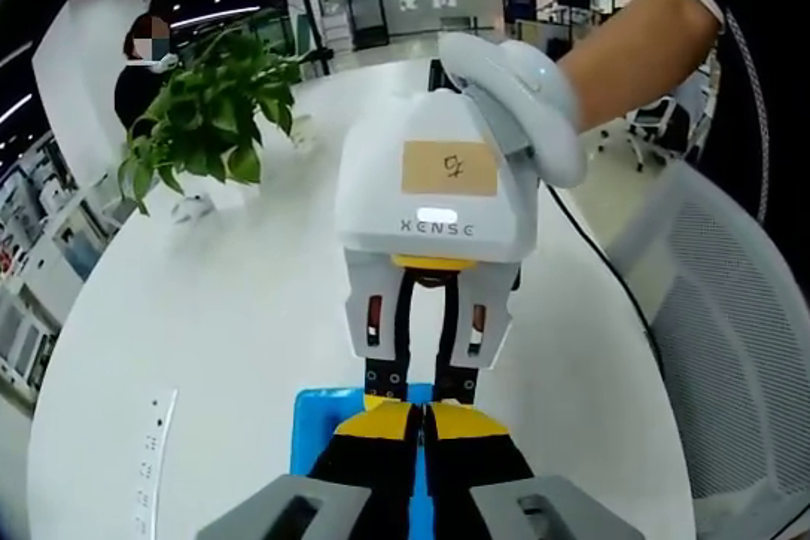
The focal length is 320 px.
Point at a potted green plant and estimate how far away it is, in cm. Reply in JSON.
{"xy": [198, 130], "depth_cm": 38.4}
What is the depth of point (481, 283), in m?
0.147
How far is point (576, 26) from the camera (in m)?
3.387
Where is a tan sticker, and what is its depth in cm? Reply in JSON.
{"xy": [437, 167], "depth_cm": 8.3}
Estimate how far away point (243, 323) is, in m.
0.359
